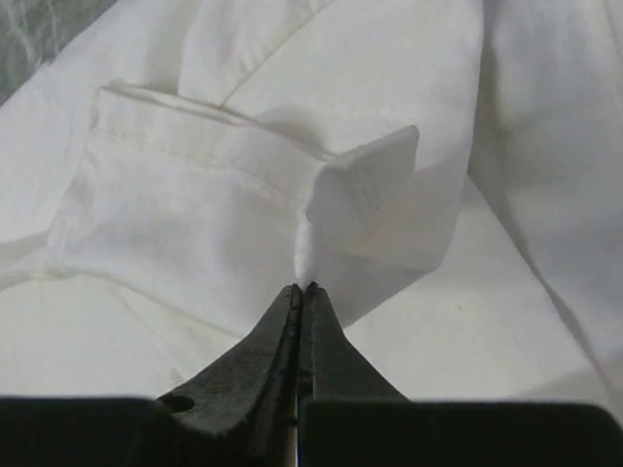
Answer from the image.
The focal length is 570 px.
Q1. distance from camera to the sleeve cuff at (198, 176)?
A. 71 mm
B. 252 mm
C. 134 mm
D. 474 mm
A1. B

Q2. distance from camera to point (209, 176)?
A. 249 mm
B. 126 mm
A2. A

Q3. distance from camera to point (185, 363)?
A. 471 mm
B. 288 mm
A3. B

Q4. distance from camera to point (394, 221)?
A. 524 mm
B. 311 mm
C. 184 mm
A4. C

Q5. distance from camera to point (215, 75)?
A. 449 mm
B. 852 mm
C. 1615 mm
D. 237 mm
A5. D

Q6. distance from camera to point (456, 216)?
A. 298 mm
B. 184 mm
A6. B

